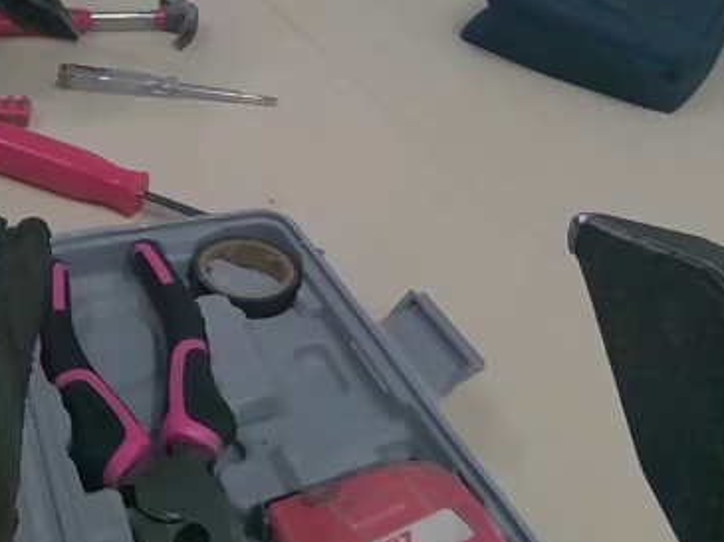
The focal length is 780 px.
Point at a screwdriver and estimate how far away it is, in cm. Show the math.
Position in the image: (30, 157)
Opposite edges: (82, 200), (98, 155)
Apparent span = √((98 - 82)² + (200 - 155)²) = 48 px
True span ≈ 2.2 cm
Depth = focal length × true span / apparent span = 780 × 2.2 / 48 = 35.8 cm
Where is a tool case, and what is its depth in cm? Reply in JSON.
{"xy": [334, 392], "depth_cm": 26.0}
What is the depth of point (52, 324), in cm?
25.8
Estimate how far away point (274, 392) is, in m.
0.26
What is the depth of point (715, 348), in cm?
7.1
